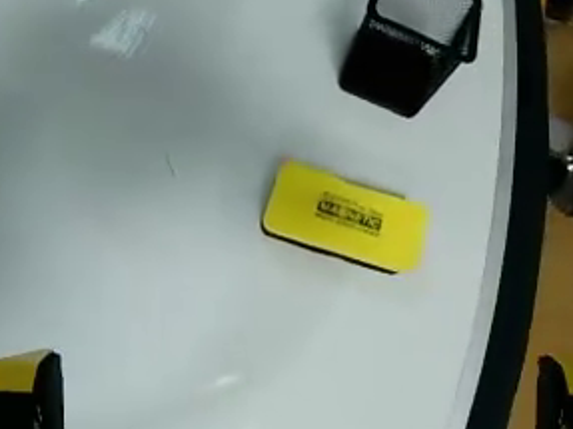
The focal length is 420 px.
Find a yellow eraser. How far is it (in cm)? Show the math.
Position in the image: (318, 210)
Opposite edges: (270, 194), (422, 244)
Apparent size = sqrt((422 - 270)^2 + (244 - 194)^2) = 160 px
Real size: about 11.0 cm
Distance from the camera = focal length * real size / apparent size = 420 * 11.0 / 160 = 28.9 cm
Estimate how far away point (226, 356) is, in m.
0.265
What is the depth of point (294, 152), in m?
0.317
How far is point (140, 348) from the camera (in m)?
0.256
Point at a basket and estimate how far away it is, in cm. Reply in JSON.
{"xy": [398, 74], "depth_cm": 29.9}
